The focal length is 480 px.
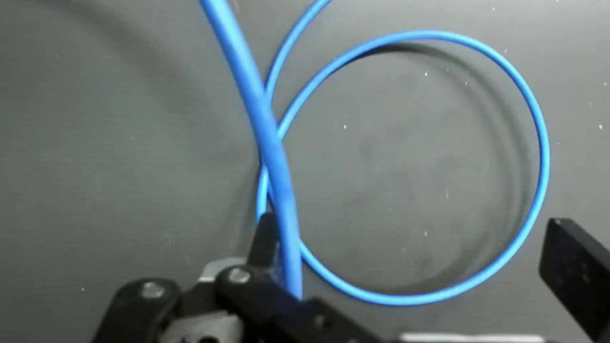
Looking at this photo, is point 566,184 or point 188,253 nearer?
point 188,253

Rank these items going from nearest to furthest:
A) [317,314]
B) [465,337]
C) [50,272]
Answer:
[317,314], [50,272], [465,337]

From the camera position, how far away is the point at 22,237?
27.9cm

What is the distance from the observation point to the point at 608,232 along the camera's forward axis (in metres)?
0.342

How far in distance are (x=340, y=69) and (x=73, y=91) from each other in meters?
0.157

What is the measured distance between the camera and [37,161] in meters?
0.280

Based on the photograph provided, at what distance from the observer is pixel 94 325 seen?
0.936 feet

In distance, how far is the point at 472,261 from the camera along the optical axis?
323 millimetres

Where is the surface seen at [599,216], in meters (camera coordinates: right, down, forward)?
(0.213, 0.032, 0.340)

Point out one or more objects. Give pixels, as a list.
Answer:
- raised cable [259,110]

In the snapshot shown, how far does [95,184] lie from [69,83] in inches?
2.31

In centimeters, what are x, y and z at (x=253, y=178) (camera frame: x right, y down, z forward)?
(-3.2, 0.4, 29.9)

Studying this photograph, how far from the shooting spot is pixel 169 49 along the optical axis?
291mm

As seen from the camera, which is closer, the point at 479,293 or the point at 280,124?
the point at 280,124

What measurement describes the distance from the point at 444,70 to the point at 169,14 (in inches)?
6.97

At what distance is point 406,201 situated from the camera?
31.5 cm

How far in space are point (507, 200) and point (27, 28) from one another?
0.315 m

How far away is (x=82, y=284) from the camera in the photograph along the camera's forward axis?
0.932 feet
